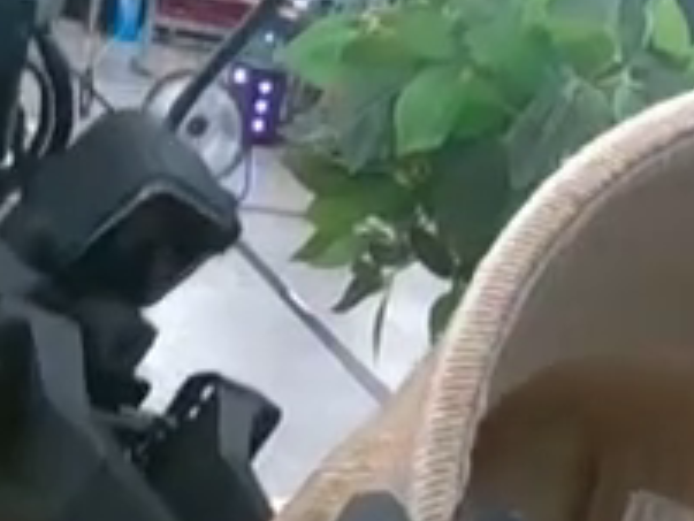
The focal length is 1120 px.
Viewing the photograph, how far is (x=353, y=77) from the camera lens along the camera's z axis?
46.9 cm

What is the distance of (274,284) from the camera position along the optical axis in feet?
14.328

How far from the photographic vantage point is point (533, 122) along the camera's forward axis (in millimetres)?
431

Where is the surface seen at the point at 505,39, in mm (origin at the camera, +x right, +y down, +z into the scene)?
(61, -84, 446)

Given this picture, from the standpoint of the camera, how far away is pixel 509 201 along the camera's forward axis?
44.3 cm

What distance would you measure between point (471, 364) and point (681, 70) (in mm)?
384

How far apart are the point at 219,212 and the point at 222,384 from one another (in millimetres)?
58

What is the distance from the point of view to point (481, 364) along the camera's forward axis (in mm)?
106

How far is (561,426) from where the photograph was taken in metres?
0.157

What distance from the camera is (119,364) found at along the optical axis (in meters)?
0.361

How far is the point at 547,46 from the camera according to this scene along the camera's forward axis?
0.443 meters

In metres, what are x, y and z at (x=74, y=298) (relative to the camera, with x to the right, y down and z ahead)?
(-0.087, 0.012, 0.355)

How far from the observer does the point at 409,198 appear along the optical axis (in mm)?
460

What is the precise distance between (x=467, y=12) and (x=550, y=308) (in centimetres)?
34.2

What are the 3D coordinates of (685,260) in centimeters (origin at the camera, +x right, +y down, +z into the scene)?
(4.2, 0.0, 14.2)
